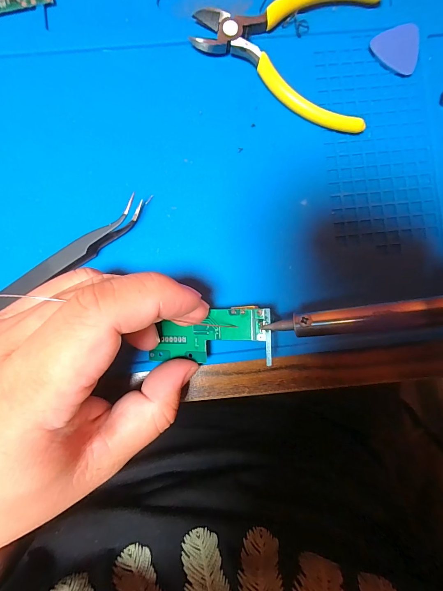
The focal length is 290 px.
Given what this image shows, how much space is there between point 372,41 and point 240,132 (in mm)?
97

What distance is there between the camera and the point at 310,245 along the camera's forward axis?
0.173 meters

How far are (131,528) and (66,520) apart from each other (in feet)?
0.166

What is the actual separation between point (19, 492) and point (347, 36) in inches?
10.92

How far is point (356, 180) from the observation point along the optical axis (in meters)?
0.174

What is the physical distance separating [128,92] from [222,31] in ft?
0.207

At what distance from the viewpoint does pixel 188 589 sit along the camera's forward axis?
0.645ft

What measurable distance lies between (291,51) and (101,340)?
19.4 cm

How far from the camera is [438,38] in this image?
0.583ft

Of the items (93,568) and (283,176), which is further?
(93,568)

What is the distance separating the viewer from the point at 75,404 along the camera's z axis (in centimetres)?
10.1

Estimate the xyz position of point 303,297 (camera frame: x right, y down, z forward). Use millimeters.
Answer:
(47, 1, 170)

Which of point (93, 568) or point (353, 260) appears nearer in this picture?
point (353, 260)

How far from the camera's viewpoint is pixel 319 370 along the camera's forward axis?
173mm

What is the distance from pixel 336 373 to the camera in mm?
174

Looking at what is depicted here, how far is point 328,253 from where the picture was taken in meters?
0.172

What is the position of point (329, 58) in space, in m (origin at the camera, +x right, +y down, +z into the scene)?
(0.065, -0.142, 0.177)

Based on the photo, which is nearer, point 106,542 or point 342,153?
point 342,153

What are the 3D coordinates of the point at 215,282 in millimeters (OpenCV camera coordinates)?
(-4, -7, 170)

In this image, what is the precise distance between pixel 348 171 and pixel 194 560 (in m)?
0.282

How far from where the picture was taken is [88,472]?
0.405ft
